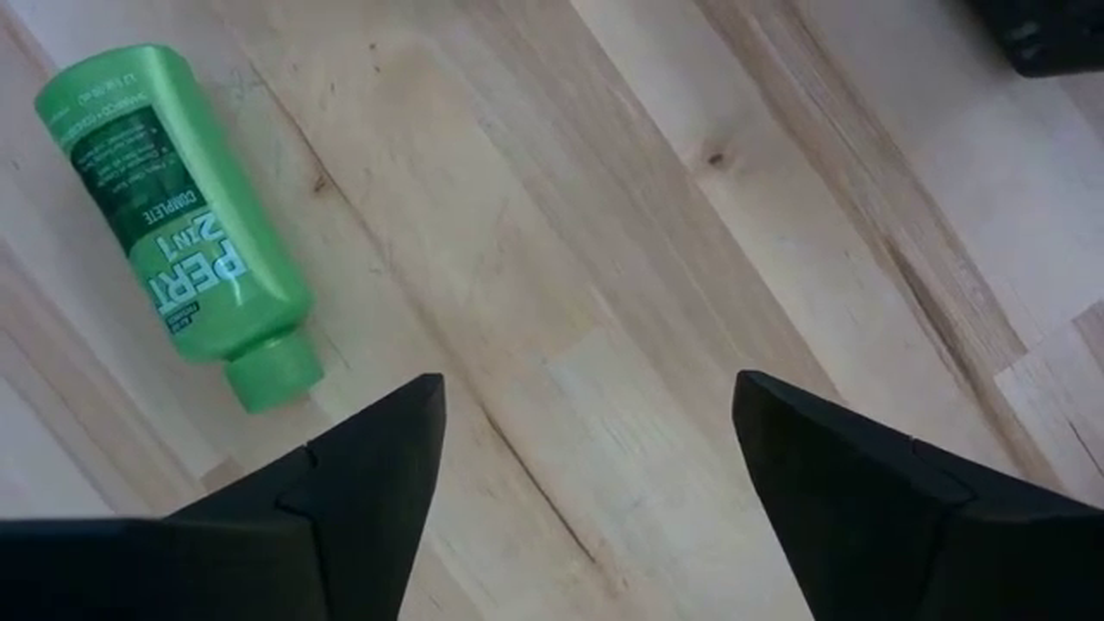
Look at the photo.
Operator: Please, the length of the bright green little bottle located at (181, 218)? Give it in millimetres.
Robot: My estimate is 98 mm.
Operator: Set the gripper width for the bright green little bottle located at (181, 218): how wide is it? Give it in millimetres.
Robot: The bright green little bottle located at (181, 218): about 35 mm.
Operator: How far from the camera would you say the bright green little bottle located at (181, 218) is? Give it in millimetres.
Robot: 140 mm.
